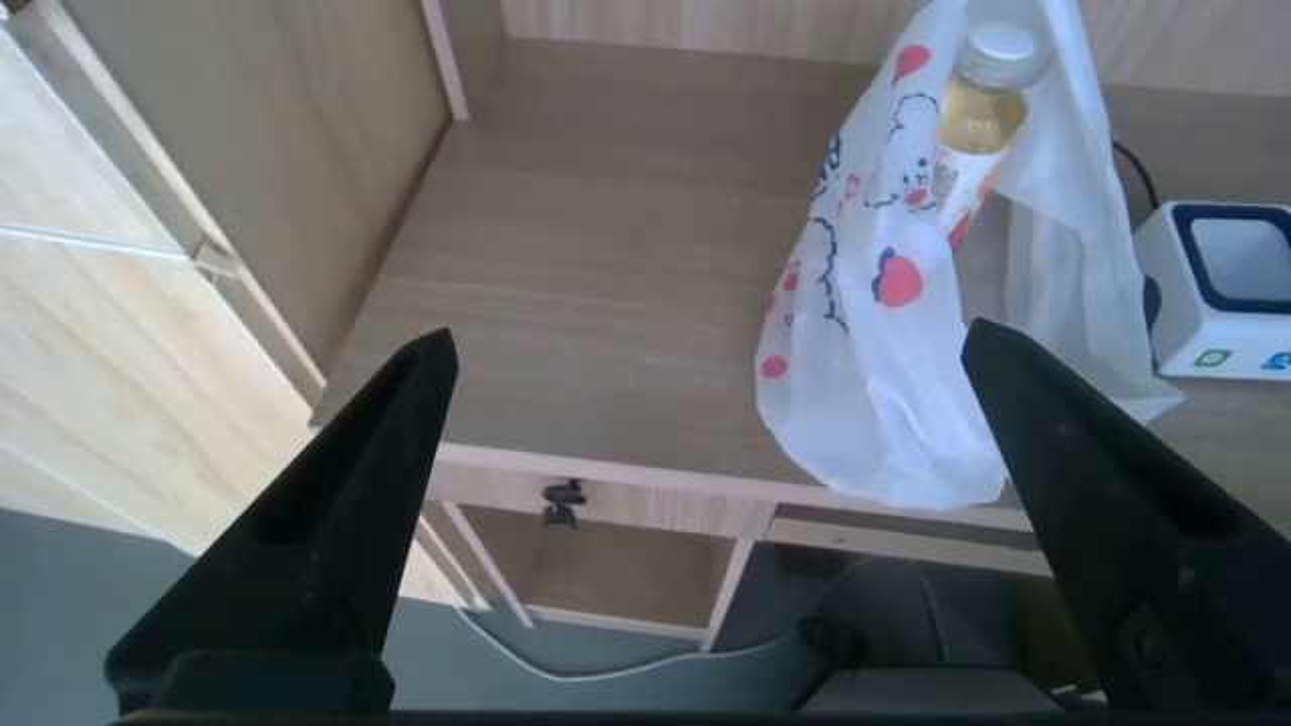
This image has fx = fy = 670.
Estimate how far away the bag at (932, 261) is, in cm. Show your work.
Actual size: about 26.0 cm
Edges: (881, 68), (995, 499)
Size in pixels = sqrt((995 - 881)^2 + (499 - 68)^2) = 446 px
Distance = focal length * actual size / size in pixels = 670 * 26.0 / 446 = 39.1 cm
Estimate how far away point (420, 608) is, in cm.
110.6
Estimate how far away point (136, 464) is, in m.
0.728
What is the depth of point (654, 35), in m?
0.691
